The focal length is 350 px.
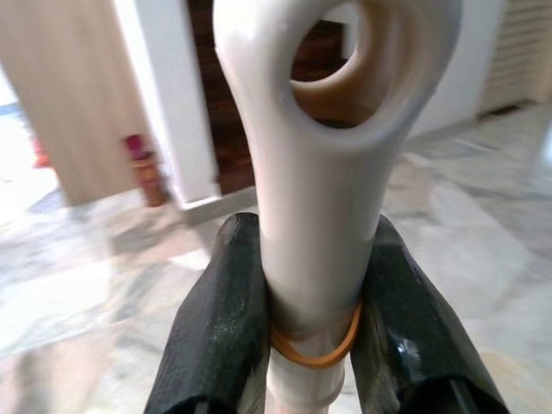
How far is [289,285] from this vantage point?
0.065 metres

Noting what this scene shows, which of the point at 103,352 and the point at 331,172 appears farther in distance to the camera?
the point at 103,352

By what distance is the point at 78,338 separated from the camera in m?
0.978

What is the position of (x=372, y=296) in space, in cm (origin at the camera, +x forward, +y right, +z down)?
(6.4, 1.7, 1.7)

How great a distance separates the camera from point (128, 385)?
2.834 ft

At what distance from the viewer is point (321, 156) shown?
0.208ft

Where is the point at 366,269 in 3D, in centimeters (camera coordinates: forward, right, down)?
(6.9, 1.7, 1.3)

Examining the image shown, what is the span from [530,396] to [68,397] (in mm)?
1081

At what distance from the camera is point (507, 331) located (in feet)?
2.915

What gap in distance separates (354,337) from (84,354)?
108.9cm

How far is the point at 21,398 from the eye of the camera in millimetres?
861

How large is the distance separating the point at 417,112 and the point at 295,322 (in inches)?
1.89

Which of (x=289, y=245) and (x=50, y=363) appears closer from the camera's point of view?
(x=289, y=245)

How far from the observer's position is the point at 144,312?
1031 mm

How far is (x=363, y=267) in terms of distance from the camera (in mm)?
63

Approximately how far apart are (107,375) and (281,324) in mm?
1015

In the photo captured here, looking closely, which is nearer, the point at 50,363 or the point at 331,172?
the point at 331,172

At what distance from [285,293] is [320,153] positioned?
0.088ft

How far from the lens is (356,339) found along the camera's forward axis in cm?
6.8

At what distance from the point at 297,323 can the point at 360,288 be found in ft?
0.045

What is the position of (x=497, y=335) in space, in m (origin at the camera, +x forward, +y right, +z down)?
(0.881, 0.551, 0.331)
